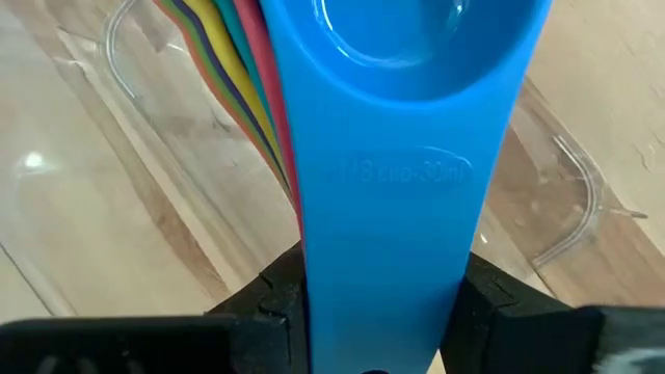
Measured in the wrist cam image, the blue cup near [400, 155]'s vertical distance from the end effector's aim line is four centimetres up.
